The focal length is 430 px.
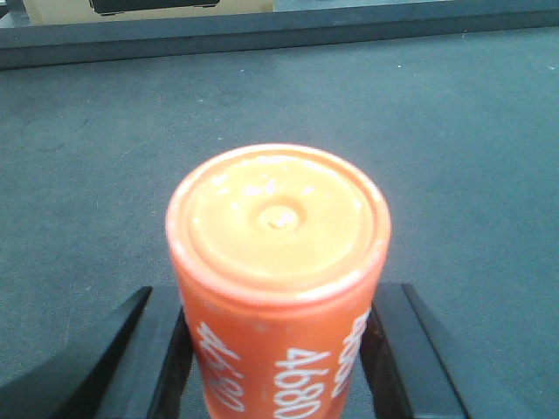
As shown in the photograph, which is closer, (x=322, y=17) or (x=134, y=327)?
(x=134, y=327)

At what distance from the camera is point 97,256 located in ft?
1.69

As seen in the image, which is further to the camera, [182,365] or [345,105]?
[345,105]

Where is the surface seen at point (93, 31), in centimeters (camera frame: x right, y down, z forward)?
(-32.9, -29.6, 80.8)

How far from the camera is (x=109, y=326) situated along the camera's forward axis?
9.1 centimetres

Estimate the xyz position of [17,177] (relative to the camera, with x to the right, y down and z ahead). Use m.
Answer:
(-0.360, -0.019, 0.618)

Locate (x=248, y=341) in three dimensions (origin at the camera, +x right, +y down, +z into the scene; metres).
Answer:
(-0.004, 0.030, 0.086)

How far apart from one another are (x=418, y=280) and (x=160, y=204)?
1.103 feet

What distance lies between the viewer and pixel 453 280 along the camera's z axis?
1.630 ft

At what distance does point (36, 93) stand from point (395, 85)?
648mm

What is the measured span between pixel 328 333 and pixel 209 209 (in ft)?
0.12

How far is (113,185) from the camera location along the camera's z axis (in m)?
0.60

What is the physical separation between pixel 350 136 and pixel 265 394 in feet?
2.03

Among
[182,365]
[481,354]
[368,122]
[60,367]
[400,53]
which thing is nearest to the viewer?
[60,367]

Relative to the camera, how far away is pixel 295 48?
2.969 feet

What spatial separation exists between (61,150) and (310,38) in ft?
1.79

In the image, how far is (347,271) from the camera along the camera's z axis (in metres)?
0.08

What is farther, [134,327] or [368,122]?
[368,122]

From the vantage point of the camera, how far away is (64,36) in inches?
31.57

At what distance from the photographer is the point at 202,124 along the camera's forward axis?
707mm

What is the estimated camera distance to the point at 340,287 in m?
0.08

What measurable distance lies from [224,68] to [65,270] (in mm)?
495

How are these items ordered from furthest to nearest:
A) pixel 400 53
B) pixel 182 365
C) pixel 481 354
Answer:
1. pixel 400 53
2. pixel 481 354
3. pixel 182 365
